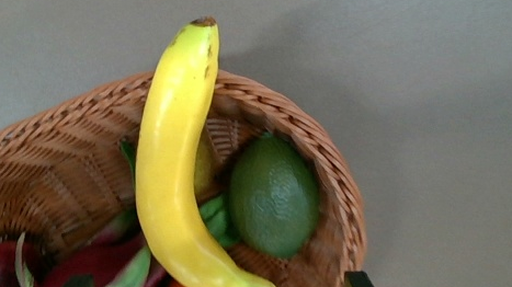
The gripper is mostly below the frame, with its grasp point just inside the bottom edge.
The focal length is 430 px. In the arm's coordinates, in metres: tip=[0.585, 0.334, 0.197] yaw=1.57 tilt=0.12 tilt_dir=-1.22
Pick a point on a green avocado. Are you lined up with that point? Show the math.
Green avocado: at (273, 195)
Spot straight below the gripper: (251, 184)
Error right in the image ~ 0.015 m
Error up in the image ~ -0.006 m
Image right, in the arm's axes = (cos(yaw), sin(yaw)) = (cos(1.57), sin(1.57)) = (0.001, 1.000)
Image up, in the arm's axes = (-sin(yaw), cos(yaw)) = (-1.000, 0.001)
Move = error right * image right + error up * image up = 0.015 * (0.001, 1.000) + (-0.006) * (-1.000, 0.001) = (0.006, 0.015) m
Goal = tip + move = (0.585, 0.334) + (0.006, 0.015) = (0.591, 0.349) m
Distance to move = sqrt(0.006**2 + 0.015**2) = 0.016 m
Lined up (within 0.02 m)? 0.016 < 0.02, so yes
